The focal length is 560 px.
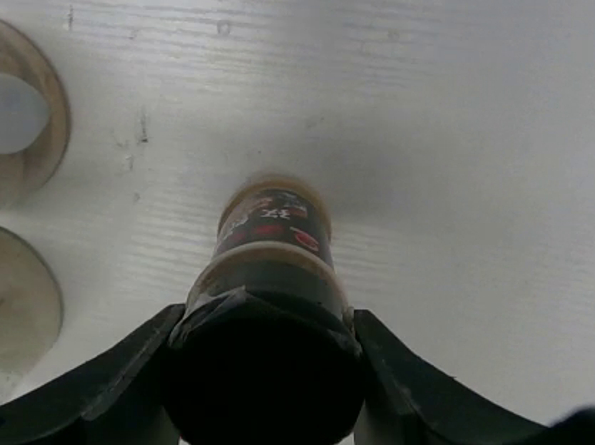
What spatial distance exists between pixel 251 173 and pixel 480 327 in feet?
0.351

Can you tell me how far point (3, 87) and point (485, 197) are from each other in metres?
0.161

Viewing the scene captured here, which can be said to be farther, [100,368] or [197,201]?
[197,201]

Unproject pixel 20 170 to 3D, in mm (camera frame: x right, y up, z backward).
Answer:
(-86, 16, -172)

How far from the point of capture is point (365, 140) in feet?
0.642

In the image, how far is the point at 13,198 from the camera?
183mm

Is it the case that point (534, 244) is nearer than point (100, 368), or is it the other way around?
point (100, 368)

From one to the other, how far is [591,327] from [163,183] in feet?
0.570

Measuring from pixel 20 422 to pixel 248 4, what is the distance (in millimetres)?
150

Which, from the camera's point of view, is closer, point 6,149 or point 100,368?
point 100,368

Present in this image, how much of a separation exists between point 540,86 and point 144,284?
6.23 inches

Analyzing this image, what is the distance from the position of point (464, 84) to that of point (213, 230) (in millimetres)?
101

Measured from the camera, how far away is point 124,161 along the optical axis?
199 millimetres

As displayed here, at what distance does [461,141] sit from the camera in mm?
195

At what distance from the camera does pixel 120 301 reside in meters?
0.216

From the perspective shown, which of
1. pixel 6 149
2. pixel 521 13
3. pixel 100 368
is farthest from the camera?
pixel 521 13

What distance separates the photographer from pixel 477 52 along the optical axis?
0.612ft

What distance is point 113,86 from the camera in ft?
0.626

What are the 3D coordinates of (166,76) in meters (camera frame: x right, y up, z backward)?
(-0.044, 0.049, -0.190)

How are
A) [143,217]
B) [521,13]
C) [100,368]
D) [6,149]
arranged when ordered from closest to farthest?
[100,368] → [6,149] → [521,13] → [143,217]

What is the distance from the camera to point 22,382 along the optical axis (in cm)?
22.7

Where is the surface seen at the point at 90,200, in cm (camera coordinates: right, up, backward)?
(-7.6, 0.8, -20.3)

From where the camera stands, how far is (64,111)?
0.190 m
